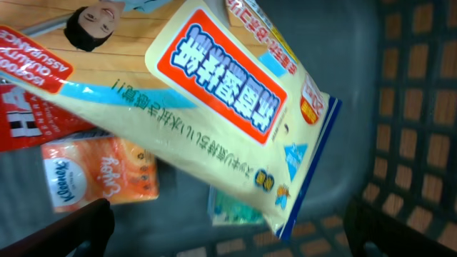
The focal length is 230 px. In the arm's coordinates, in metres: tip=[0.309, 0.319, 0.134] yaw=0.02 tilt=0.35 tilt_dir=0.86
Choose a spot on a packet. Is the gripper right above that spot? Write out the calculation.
Packet: pixel (98, 167)
Where the gripper would land: (197, 142)
Error right in the image ≈ -0.074 m
Error up in the image ≈ -0.011 m
Image right, in the arm's axes = (cos(yaw), sin(yaw)) = (cos(0.02), sin(0.02)) = (1.000, 0.020)
Image up, in the arm's axes = (-sin(yaw), cos(yaw)) = (-0.020, 1.000)
Move = error right × image right + error up × image up = -0.074 × (1.000, 0.020) + (-0.011) × (-0.020, 1.000) = (-0.074, -0.012) m
Goal = tip + move = (0.309, 0.319) + (-0.074, -0.012) = (0.235, 0.307) m
Length of the move = √((-0.074)² + (-0.012)²) = 0.075 m
Lined up (within 0.02 m)? 0.075 ≥ 0.02, so no
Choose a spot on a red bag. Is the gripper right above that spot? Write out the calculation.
Red bag: pixel (36, 122)
Where the gripper would land: (197, 142)
Error right in the image ≈ -0.110 m
Error up in the image ≈ 0.025 m
Image right, in the arm's axes = (cos(yaw), sin(yaw)) = (cos(0.02), sin(0.02)) = (1.000, 0.020)
Image up, in the arm's axes = (-sin(yaw), cos(yaw)) = (-0.020, 1.000)
Move = error right × image right + error up × image up = -0.110 × (1.000, 0.020) + 0.025 × (-0.020, 1.000) = (-0.111, 0.023) m
Goal = tip + move = (0.309, 0.319) + (-0.111, 0.023) = (0.198, 0.342) m
Length of the move = √((-0.111)² + 0.023²) = 0.113 m
Lined up (within 0.02 m)? 0.113 ≥ 0.02, so no
